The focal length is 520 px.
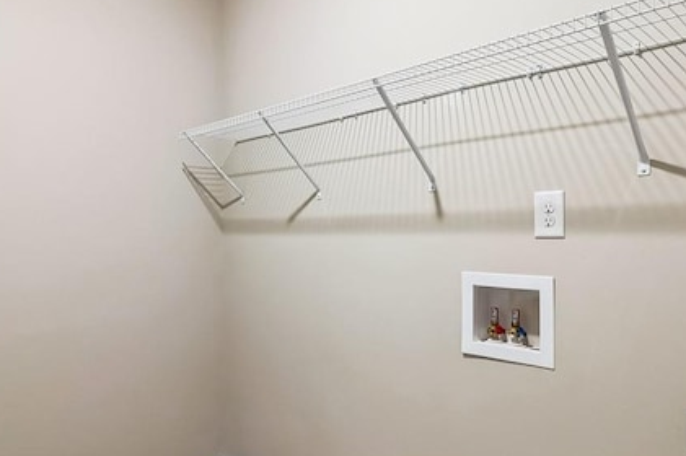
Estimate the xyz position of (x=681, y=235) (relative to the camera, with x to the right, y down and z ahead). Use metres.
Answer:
(0.78, 0.02, 1.19)

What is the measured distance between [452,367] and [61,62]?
1.94 metres

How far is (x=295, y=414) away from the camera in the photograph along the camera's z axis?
7.21 ft

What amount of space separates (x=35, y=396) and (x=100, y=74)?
1.36 metres

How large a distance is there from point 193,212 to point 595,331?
6.08 ft

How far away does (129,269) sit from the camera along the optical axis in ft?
7.54

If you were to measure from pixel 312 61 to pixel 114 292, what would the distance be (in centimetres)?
130

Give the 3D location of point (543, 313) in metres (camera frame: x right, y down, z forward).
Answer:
(0.55, 0.23, 1.41)

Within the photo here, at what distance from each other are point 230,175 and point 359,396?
1.26m

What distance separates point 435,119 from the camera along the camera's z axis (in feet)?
5.50

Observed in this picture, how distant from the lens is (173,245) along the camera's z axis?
2441mm

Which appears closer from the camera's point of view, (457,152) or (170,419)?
(457,152)

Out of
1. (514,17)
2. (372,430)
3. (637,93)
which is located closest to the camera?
(637,93)

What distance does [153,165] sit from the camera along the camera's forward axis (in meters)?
2.39

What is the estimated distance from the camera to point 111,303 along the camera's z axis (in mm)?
2248

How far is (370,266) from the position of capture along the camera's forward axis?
1884mm

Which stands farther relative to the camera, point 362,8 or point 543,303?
point 362,8

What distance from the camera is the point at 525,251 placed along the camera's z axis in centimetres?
146

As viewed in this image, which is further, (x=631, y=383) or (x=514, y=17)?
(x=514, y=17)

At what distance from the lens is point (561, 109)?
4.53 feet

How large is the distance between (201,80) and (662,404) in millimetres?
2286

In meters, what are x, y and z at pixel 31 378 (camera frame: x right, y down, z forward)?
(-1.23, 0.60, 2.03)

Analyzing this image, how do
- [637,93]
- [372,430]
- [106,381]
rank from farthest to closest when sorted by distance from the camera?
[106,381], [372,430], [637,93]
